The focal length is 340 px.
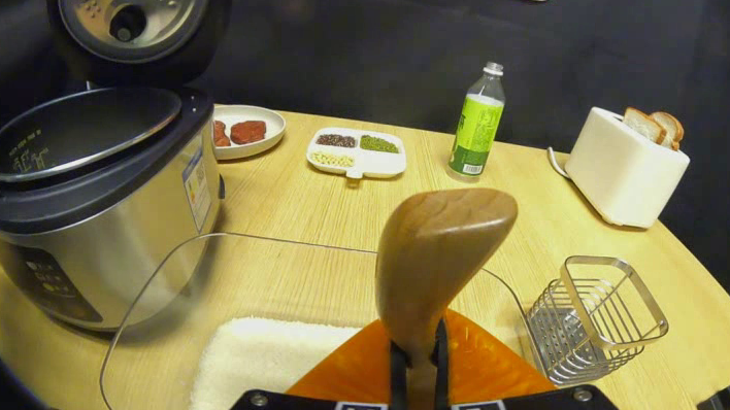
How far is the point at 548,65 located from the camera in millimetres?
569

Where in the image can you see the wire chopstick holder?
[594, 318]

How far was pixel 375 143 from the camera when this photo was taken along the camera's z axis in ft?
1.825

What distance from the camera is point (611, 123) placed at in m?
0.405

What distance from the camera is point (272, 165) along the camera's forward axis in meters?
0.489

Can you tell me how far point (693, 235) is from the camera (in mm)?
498

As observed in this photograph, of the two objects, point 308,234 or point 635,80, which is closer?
point 308,234

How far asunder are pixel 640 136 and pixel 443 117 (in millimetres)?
425

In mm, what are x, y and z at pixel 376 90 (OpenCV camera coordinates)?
(20, -276, 660)

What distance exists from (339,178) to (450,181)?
168mm

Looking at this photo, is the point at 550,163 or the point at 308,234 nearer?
the point at 308,234

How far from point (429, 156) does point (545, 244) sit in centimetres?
27.9

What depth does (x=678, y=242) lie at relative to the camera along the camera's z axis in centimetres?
36.2

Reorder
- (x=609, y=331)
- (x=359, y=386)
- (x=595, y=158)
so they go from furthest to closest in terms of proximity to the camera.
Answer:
(x=595, y=158) > (x=609, y=331) > (x=359, y=386)

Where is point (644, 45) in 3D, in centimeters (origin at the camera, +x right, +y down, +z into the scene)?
(65.8, -41.9, 47.7)

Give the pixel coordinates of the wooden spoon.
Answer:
[434, 257]

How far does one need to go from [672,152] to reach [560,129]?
0.374 meters

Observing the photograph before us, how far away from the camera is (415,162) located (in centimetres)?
53.9

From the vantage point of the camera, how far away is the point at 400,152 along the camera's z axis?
20.87 inches
